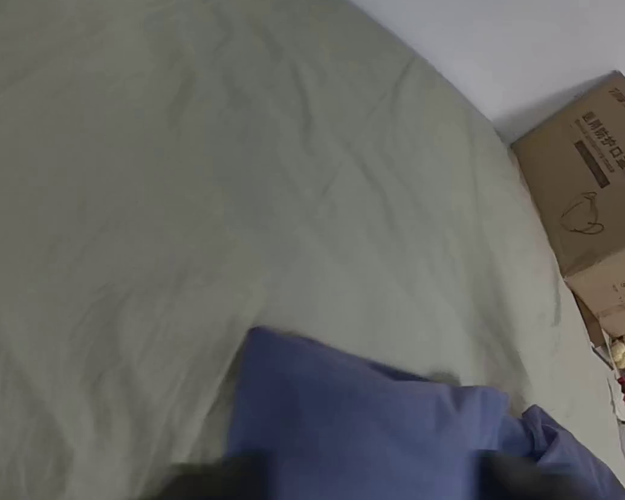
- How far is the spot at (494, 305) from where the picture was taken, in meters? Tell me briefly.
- The spot at (494, 305) has a depth from the camera of 0.370 meters.
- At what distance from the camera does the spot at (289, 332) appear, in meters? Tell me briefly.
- The distance from the camera to the spot at (289, 332) is 0.203 meters.
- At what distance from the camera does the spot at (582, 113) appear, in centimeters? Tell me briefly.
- The range from the camera to the spot at (582, 113) is 81.7 centimeters.
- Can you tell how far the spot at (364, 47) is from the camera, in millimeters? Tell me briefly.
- In this image, the depth of the spot at (364, 47) is roughly 591 millimeters.
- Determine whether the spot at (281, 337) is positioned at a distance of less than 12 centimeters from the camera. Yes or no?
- No
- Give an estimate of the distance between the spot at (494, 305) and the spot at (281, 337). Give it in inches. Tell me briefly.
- The real-world distance between the spot at (494, 305) and the spot at (281, 337) is approximately 11.9 inches.
